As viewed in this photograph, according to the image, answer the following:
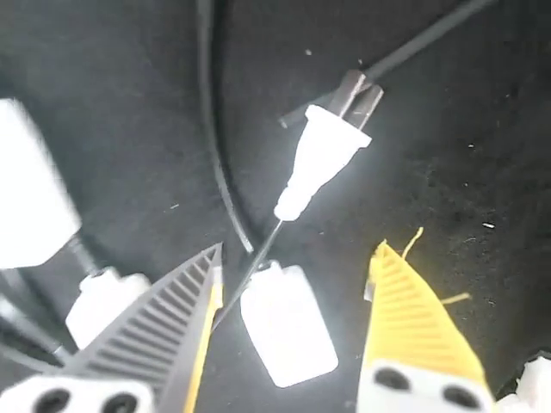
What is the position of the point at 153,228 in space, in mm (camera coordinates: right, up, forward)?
(-44, -11, 154)

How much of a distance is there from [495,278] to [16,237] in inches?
7.42

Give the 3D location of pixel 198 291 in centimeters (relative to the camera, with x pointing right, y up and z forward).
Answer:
(-1.8, -2.4, 10.4)

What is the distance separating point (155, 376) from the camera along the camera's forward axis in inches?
3.07

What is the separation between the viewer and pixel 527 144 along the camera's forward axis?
0.481 feet

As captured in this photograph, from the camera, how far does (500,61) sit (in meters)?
0.13

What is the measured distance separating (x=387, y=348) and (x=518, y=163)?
107 mm

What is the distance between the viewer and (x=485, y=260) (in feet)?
0.56

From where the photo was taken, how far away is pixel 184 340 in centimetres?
8.9

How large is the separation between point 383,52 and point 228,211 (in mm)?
78

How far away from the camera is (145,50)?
0.416 ft

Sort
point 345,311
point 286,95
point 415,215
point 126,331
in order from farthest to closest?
point 345,311, point 415,215, point 286,95, point 126,331

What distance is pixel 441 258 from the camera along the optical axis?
0.17 metres

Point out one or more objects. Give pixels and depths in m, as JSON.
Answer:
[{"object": "white two-prong plug", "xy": [322, 160], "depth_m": 0.134}]

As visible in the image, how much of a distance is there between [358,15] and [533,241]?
0.396 feet

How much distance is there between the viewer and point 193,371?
0.294 feet

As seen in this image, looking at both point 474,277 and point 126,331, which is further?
point 474,277

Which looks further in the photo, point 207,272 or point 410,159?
point 410,159
